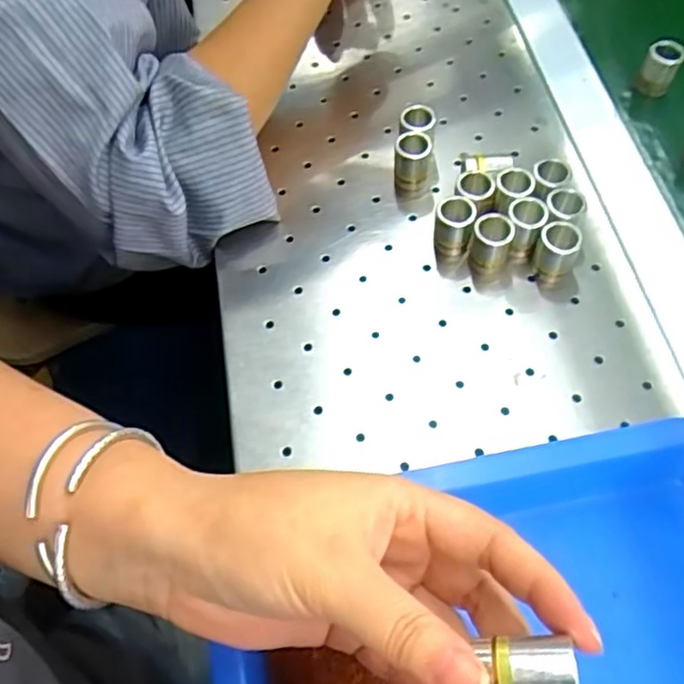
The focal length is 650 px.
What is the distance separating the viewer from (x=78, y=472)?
231 millimetres

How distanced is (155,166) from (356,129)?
15.5cm

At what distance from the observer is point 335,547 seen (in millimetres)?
201

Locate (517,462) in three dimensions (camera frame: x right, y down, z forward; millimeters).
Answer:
(82, 57, 304)

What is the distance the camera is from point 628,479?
313 mm

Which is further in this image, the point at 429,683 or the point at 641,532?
the point at 641,532

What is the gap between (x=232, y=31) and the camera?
382 mm

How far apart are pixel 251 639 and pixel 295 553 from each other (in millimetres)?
52

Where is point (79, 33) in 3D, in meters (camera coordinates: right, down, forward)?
(-0.134, -0.158, 0.331)

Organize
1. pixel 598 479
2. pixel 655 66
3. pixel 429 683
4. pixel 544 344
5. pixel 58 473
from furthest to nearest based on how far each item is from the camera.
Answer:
pixel 655 66 > pixel 544 344 > pixel 598 479 > pixel 58 473 > pixel 429 683

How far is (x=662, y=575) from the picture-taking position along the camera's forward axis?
0.31m

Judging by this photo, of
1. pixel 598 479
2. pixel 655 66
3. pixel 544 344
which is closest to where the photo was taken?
pixel 598 479

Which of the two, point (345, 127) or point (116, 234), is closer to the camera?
point (116, 234)

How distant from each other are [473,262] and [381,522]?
0.680 ft

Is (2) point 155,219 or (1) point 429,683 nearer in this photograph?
(1) point 429,683

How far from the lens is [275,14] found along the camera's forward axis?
369 millimetres

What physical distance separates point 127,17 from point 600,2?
84.9 cm

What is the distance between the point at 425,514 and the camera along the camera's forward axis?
0.22 meters

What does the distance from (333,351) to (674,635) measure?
0.22m

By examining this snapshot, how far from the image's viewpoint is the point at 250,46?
0.38 meters

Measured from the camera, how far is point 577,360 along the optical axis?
35.8 cm

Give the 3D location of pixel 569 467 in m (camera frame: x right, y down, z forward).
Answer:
(0.107, 0.059, 0.304)

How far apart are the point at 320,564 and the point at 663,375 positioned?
0.24 metres
